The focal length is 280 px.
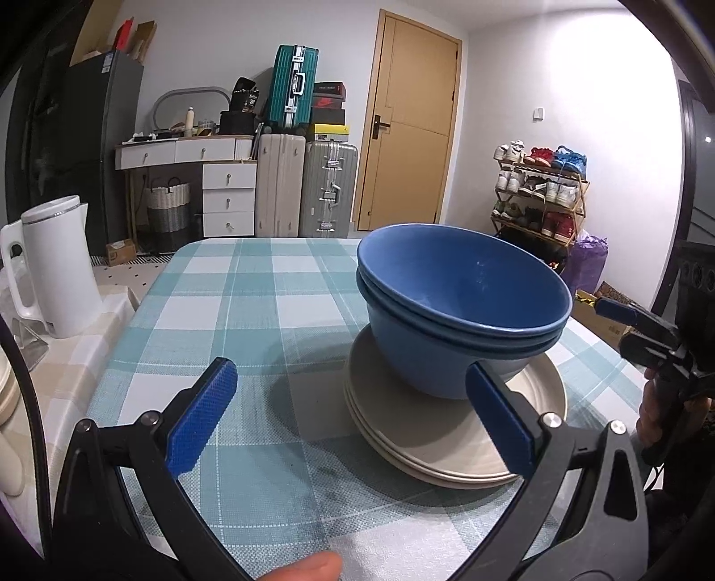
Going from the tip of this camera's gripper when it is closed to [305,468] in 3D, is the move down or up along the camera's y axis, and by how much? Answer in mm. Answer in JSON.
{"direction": "down", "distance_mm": 114}

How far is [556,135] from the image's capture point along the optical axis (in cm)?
161.3

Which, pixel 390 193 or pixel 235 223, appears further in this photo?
pixel 390 193

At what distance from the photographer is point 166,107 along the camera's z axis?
1.627 metres

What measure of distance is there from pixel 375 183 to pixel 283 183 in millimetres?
1190

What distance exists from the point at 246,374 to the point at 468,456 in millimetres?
229

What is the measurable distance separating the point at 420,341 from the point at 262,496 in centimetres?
16.2

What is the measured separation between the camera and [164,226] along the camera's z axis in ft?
5.655

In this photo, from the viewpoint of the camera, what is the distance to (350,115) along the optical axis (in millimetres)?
2354

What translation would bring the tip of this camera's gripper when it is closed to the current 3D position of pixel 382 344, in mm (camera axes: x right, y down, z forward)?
(25, 15, 77)

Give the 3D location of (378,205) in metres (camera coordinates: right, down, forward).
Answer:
(0.315, -0.812, 2.929)

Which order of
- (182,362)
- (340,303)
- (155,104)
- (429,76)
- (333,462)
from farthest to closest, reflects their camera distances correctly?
(429,76) → (155,104) → (340,303) → (182,362) → (333,462)

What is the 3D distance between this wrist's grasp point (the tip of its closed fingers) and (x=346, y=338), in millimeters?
223

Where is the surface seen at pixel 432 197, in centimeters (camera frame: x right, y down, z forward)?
(98.5, -98.2, 308.5)

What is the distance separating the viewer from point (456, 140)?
9.292ft

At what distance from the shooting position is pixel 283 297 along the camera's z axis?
16.70 inches

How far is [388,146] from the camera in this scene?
2.644 metres

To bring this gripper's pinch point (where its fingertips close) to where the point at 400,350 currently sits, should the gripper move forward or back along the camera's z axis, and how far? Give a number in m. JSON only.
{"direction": "forward", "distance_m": 0.056}

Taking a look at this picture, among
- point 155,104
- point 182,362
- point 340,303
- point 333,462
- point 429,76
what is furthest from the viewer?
point 429,76

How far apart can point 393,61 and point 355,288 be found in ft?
9.591

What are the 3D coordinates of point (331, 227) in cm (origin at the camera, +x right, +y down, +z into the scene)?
(-14.9, -43.1, 222.3)

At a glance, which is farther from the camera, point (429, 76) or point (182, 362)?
point (429, 76)

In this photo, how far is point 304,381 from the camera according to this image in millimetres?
269

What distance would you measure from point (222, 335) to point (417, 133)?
3.027 meters

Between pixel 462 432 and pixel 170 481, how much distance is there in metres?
0.237

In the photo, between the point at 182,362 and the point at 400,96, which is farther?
the point at 400,96

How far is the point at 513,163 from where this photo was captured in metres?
1.827
